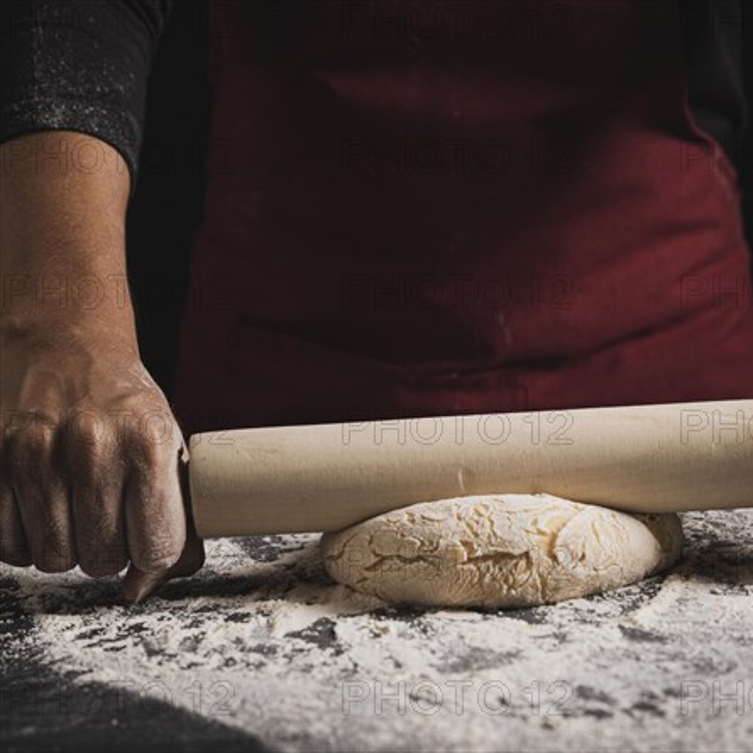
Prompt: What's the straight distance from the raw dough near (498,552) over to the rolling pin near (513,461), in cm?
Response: The actual distance between the raw dough near (498,552) and the rolling pin near (513,461) is close to 4.5 cm.

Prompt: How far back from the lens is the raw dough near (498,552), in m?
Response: In this image, the depth of the raw dough near (498,552) is roughly 0.700 m.

